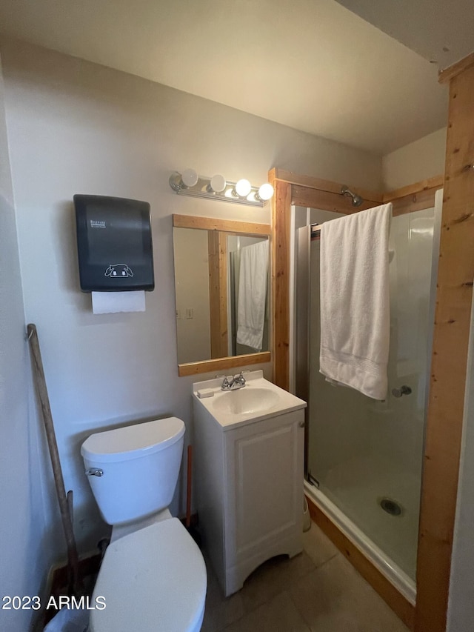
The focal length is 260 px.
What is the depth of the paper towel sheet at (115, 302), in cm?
126.1
